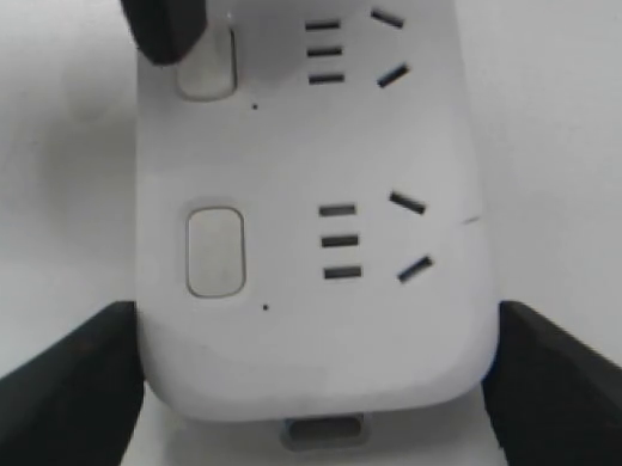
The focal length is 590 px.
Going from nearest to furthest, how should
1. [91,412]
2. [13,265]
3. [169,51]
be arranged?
[91,412], [169,51], [13,265]

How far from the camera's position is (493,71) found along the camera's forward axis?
0.507ft

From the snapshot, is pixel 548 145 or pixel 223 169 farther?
pixel 548 145

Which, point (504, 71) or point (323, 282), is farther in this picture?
point (504, 71)

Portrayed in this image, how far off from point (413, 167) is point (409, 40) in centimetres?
2.9

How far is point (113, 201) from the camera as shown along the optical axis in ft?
0.480

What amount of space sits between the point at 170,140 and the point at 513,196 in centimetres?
8.4

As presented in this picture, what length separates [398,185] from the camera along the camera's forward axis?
116 mm

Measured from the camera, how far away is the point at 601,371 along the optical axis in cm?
8.8

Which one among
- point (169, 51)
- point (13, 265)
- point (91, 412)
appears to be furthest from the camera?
point (13, 265)

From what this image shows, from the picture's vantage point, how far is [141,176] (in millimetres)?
118

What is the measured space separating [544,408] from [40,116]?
0.135 m

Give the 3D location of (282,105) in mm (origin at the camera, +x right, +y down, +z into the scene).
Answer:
(-6, -26, 120)

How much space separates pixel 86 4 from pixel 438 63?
99 mm

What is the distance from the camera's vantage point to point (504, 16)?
158mm

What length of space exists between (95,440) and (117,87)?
10.7cm

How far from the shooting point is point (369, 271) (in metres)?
0.112

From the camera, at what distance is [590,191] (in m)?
0.147

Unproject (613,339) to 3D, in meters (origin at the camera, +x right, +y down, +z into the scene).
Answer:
(0.070, 0.025, 0.138)

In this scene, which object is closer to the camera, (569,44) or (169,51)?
(169,51)

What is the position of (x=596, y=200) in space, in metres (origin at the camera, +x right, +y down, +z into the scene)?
(0.071, -0.008, 0.146)

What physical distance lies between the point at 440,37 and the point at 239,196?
5.5 centimetres

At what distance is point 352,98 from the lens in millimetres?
120
